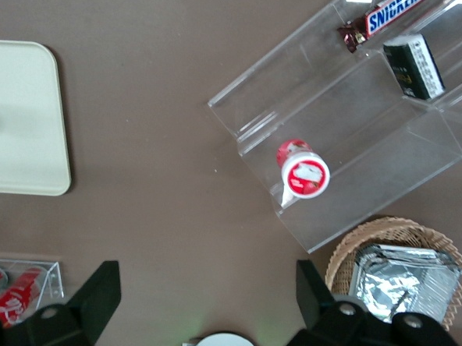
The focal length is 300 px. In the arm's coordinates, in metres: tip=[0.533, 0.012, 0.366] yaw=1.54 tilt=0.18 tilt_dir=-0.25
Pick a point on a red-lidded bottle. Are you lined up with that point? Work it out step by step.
Red-lidded bottle: pixel (304, 176)
Going straight down, the gripper lands at: (231, 125)
Error right in the picture ≈ 0.090 m
Error up in the picture ≈ -0.030 m
Picture right, in the arm's axes = (cos(yaw), sin(yaw)) = (cos(1.54), sin(1.54)) = (0.031, 1.000)
Picture up, in the arm's axes = (-sin(yaw), cos(yaw)) = (-1.000, 0.031)
Move = error right × picture right + error up × picture up = 0.090 × (0.031, 1.000) + (-0.030) × (-1.000, 0.031) = (0.033, 0.089) m
Goal = tip + move = (0.533, 0.012) + (0.033, 0.089) = (0.566, 0.101) m
Length of the move = √(0.033² + 0.089²) = 0.095 m
Lined up (within 0.02 m)? 0.095 ≥ 0.02, so no
